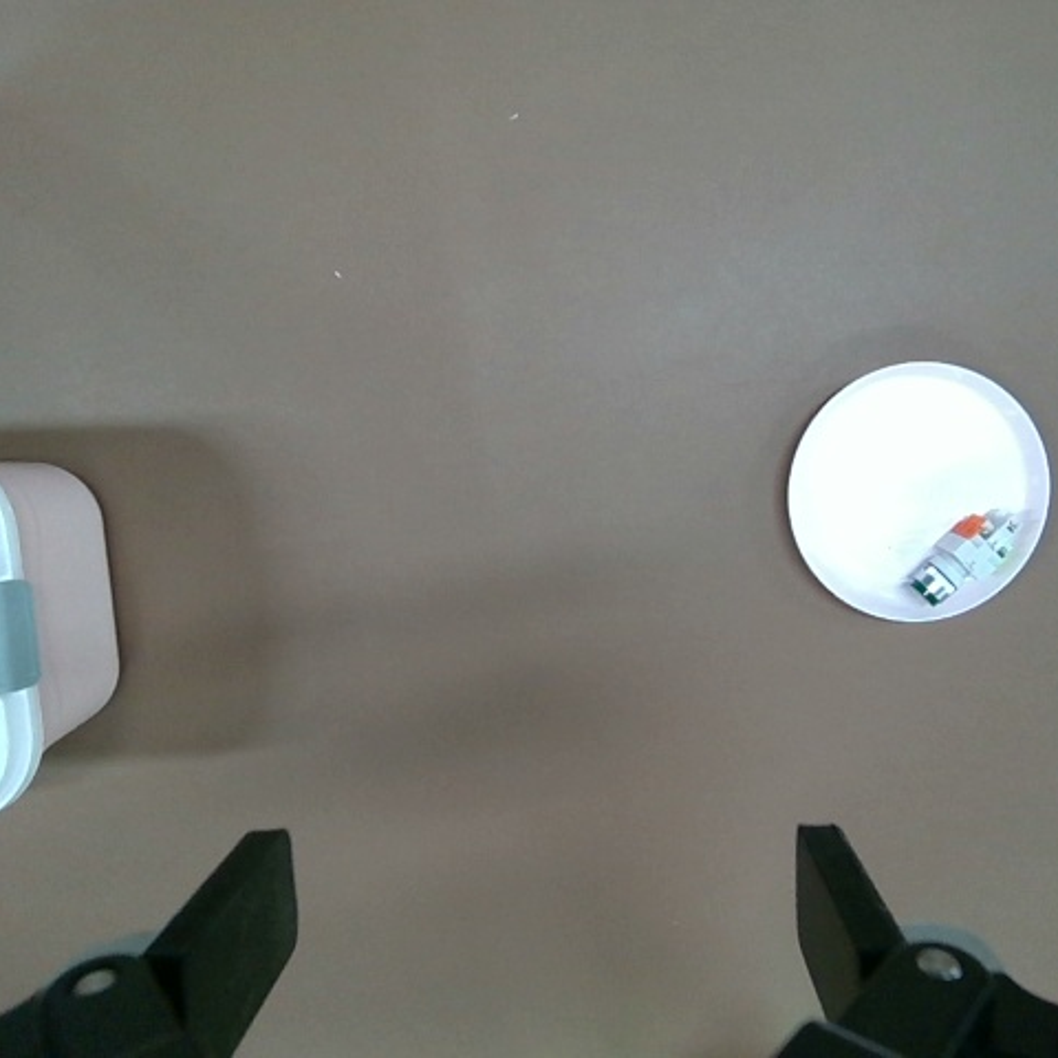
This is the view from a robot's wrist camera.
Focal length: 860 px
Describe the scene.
A round white plate holding a small white and orange device sits on the right of a plain surface. At the left edge is part of a pale pink box with a light rim and a grey-green clasp. Two black gripper fingers reach in from the bottom corners.

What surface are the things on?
They are on a plain, smooth grey-brown surface.

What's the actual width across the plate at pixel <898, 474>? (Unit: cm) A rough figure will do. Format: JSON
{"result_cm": 19}

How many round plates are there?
One

